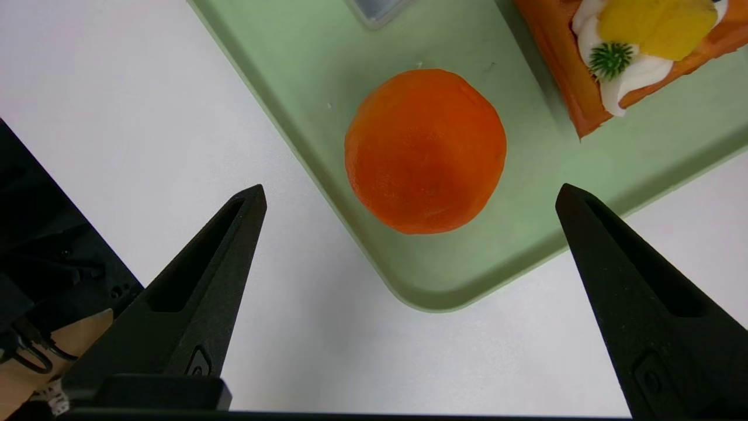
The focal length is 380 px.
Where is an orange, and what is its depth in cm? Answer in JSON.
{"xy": [424, 136], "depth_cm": 14.2}
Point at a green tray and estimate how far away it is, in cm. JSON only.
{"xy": [310, 59], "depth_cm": 20.6}
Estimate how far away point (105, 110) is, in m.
0.219
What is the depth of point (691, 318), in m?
0.070
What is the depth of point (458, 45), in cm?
20.0
